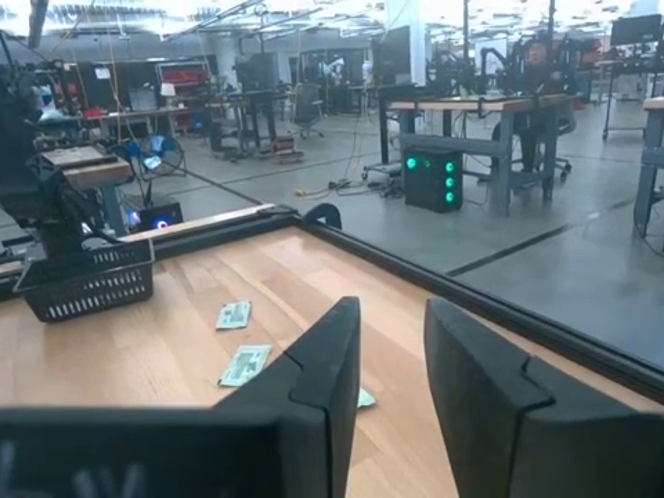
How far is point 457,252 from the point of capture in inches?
108.48

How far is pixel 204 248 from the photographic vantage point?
2.527ft

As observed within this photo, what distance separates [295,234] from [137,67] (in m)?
4.138

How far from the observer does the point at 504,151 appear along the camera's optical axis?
326.0 centimetres

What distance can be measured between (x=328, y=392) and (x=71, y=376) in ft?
1.556

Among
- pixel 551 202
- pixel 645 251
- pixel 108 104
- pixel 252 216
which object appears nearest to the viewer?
pixel 252 216

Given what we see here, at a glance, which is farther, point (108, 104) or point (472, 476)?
point (108, 104)

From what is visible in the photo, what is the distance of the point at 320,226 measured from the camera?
2.561 ft

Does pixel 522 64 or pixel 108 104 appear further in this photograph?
pixel 108 104

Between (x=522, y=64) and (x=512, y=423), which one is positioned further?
(x=522, y=64)

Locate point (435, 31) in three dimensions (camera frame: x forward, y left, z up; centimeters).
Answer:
(373.3, -87.6, 184.8)

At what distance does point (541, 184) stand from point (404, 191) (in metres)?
1.147

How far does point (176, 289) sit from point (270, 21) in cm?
459.9

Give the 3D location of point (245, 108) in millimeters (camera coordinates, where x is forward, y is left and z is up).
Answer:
(4791, 918, 1498)

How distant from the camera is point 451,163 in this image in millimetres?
3361

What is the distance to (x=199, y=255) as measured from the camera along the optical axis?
0.737 meters

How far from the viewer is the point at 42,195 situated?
605mm

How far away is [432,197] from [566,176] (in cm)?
138.0

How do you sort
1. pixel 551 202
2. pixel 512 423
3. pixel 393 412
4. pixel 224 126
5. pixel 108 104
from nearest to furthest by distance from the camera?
pixel 512 423, pixel 393 412, pixel 551 202, pixel 108 104, pixel 224 126

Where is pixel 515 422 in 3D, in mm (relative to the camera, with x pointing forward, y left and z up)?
(61, -26, -24)

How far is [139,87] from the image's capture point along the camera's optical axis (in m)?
4.184

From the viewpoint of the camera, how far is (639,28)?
3561 mm

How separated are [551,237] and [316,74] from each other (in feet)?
9.987
